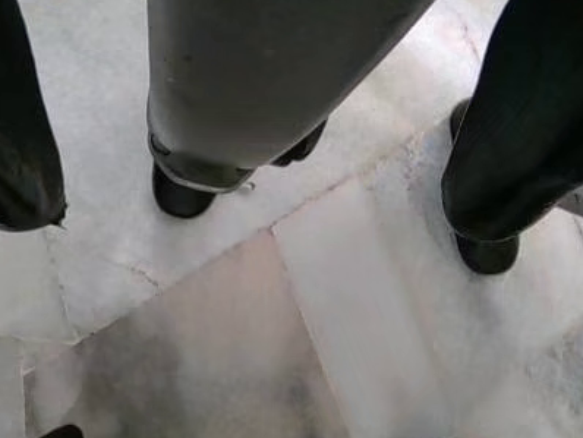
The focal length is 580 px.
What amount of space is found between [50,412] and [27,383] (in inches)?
1.51

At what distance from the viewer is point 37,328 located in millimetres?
575

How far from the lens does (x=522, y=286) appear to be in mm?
684

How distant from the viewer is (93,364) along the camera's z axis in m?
0.581

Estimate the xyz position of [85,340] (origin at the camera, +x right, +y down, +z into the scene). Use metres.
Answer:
(-0.213, 0.125, 0.583)

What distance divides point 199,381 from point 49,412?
0.515 ft

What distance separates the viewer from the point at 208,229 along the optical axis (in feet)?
2.042

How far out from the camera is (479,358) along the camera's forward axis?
0.663 m

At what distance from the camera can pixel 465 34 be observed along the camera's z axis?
2.316 ft

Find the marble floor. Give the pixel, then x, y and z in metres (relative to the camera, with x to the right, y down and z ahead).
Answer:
(204, 393), at (-0.092, 0.183, 0.600)

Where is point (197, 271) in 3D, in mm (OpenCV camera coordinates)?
(-101, 56, 614)

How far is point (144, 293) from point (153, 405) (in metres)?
0.117

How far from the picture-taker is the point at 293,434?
613mm

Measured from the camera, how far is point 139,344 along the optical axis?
0.593 metres

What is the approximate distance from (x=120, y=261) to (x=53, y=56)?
0.228 meters
